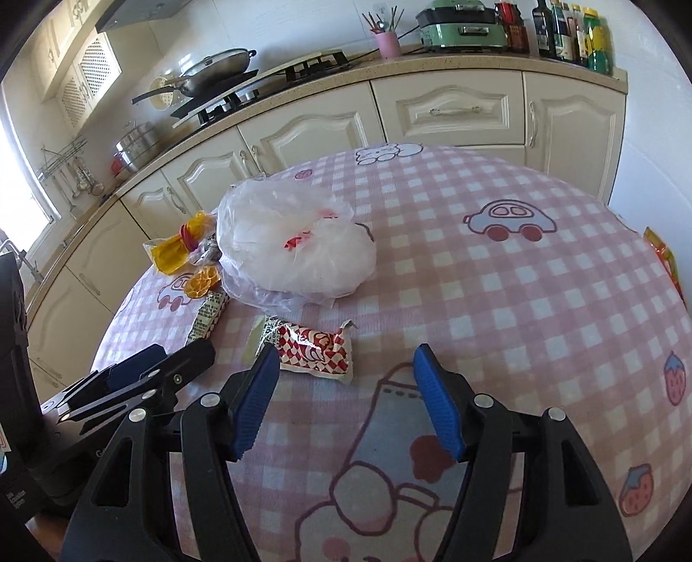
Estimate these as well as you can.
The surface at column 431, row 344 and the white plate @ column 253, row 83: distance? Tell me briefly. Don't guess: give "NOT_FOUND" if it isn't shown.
NOT_FOUND

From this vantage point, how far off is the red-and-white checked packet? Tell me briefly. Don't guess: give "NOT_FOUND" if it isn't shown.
The distance from the camera to the red-and-white checked packet is 13.2 cm.

